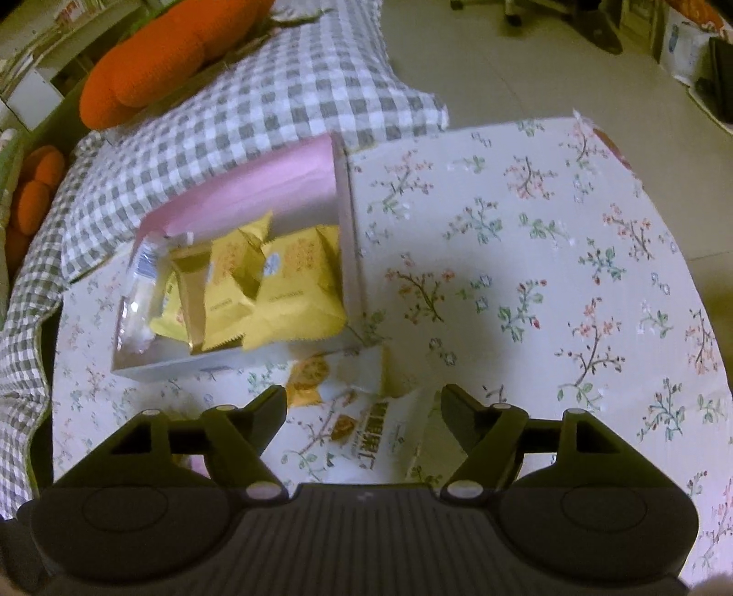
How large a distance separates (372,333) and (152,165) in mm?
346

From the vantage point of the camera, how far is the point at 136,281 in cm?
26.1

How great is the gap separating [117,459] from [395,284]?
22.7 centimetres

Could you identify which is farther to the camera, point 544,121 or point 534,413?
point 544,121

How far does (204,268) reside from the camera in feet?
0.909

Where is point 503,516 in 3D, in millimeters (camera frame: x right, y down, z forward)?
(24, 35, 47)

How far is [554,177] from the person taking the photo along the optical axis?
0.859 ft

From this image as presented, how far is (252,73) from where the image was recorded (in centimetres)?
34.0

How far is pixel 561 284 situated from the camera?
0.226m

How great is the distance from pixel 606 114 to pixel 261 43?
35.87 inches

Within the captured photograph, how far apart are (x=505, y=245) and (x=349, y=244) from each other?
0.402ft

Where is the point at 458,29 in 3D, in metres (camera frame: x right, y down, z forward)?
(0.385, -1.138, 0.980)

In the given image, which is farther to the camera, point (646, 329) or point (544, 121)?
point (544, 121)

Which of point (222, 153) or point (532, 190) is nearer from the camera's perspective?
point (532, 190)

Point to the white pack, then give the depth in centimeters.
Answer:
[366,435], 18.0 centimeters

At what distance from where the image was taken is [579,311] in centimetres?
21.6

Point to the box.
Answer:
(350, 220)

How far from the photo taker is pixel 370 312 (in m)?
0.258

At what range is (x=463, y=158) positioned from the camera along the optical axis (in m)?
0.292
